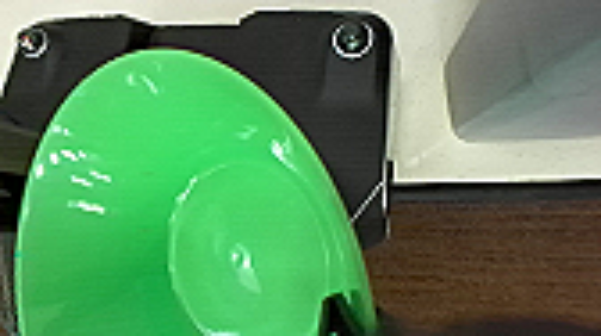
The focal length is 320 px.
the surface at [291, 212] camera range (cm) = 16.0
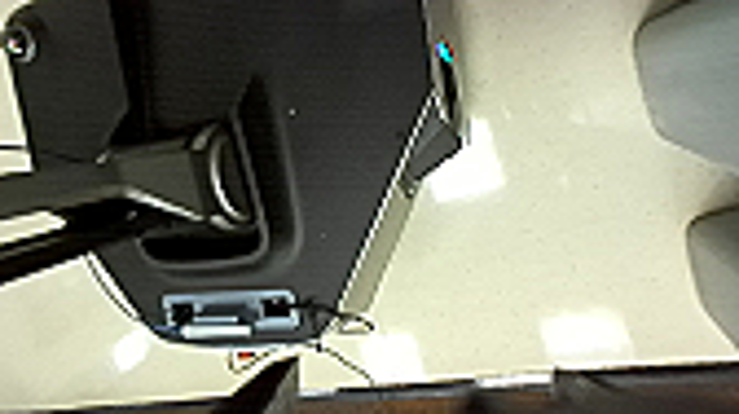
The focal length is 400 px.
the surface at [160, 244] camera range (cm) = 55.2
